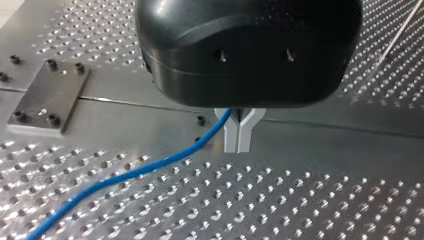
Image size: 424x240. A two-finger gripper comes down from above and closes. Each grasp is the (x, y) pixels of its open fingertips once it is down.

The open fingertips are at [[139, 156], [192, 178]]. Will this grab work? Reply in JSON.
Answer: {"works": false, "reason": "finger_hits_object"}

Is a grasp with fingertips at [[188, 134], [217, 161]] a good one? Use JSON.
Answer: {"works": true}

